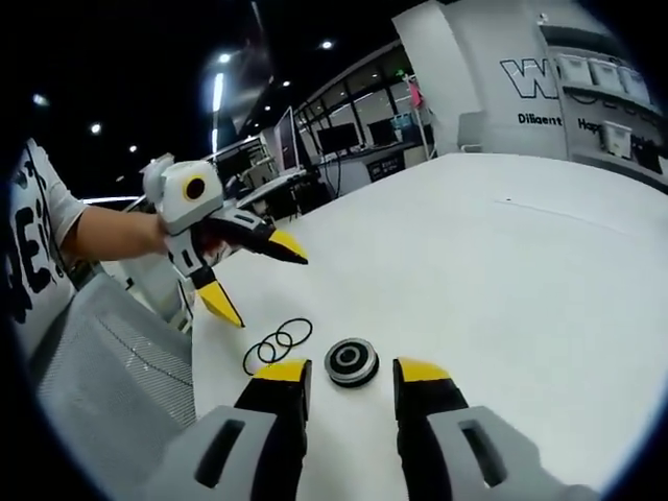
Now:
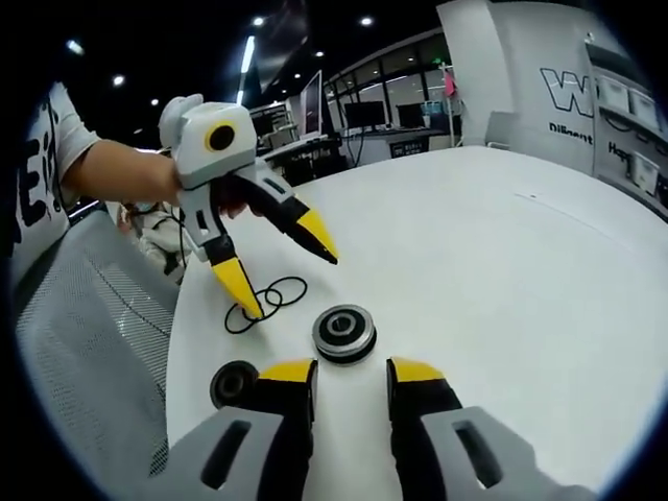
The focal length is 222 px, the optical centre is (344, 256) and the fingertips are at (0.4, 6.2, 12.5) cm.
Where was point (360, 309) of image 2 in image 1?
[362, 341]
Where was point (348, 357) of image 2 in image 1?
[355, 382]
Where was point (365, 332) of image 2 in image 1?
[369, 359]
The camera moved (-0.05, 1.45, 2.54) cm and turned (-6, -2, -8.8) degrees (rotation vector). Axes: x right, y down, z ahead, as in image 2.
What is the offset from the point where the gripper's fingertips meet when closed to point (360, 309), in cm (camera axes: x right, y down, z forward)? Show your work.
In image 1: (362, 341)
Lens distortion: small
Without the rotation = (362, 341) rotated by (6, 2, 8.8) degrees = (358, 318)
Shift in y = 318 - 309 = 9 px, too small to triangulate
Estimated depth ≈ 14.9 cm
Right of the camera = (x - centre x) × depth / focal length = (360 - 344) × 14.9 / 222 = 1.1 cm
Down from the camera = (y - centre y) × depth / focal length = (309 - 256) × 14.9 / 222 = 3.6 cm
Offset = (right, down, depth) - fingertips = (1.1, 3.6, 14.9) - (0.4, 6.2, 12.5) = (0.7, -2.6, 2.4) cm
Between the fingers? no
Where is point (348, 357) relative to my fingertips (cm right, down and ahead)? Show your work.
In image 1: (355, 382)
Lens distortion: too large to triangulate
Estimated depth ≈ 12.9 cm
Right of the camera ≈ 0.2 cm
Down from the camera ≈ 6.4 cm
Offset = (right, down, depth) - fingertips = (0.2, 6.4, 12.9) - (0.4, 6.2, 12.5) = (-0.2, 0.2, 0.4) cm
Between the fingers? yes
